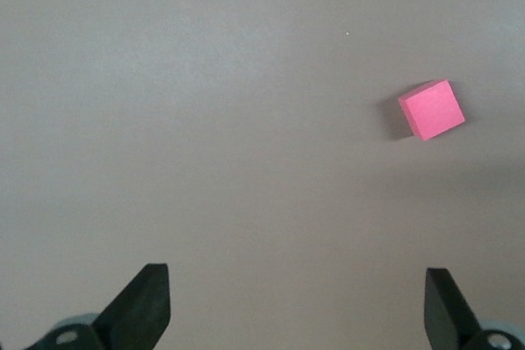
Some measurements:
Scanning the photo from its left edge to its right, does the centre come before or after the pink cube seen at (x=430, y=106)?
(a) before
(b) after
=> (a) before
Which half of the photo would a careless crop have to discard to lose the pink cube seen at (x=430, y=106), right or left?
(a) right
(b) left
=> (a) right
